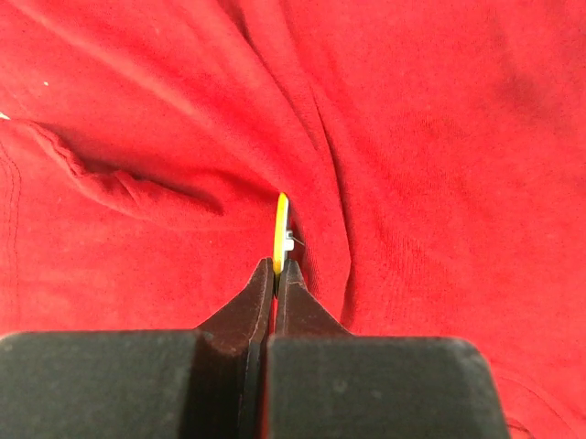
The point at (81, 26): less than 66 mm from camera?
No.

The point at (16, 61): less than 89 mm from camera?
No.

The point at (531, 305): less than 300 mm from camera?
Yes.

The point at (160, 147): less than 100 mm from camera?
No.

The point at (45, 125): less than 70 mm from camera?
No.

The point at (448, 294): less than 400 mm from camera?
Yes.

